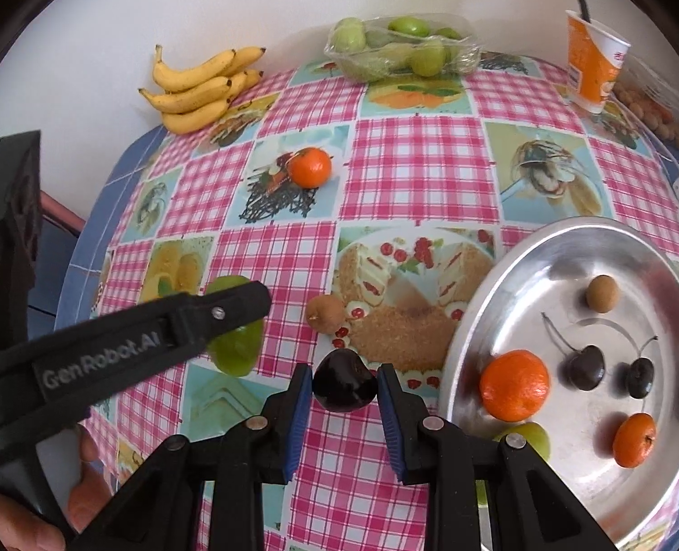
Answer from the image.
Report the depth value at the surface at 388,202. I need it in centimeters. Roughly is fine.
21 cm

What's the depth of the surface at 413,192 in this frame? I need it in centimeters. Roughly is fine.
20 cm

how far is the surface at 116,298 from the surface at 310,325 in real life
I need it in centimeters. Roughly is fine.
31 cm

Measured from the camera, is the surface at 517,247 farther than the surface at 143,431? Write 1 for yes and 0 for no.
0

